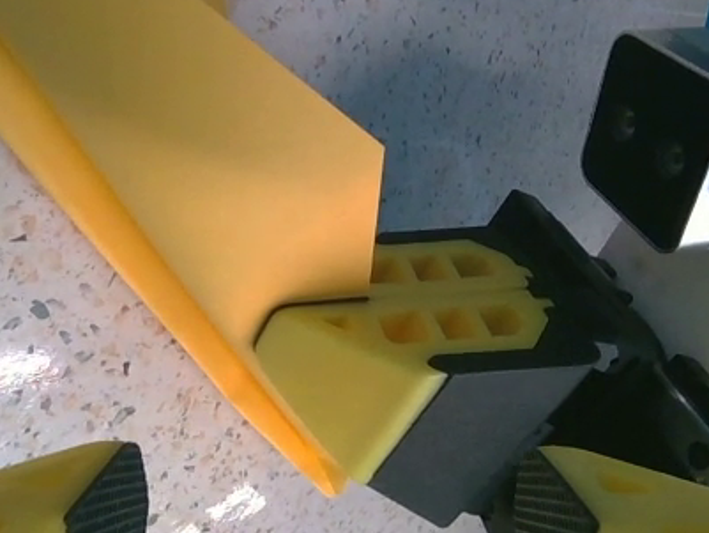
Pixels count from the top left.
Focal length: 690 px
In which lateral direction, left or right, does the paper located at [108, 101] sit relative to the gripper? left
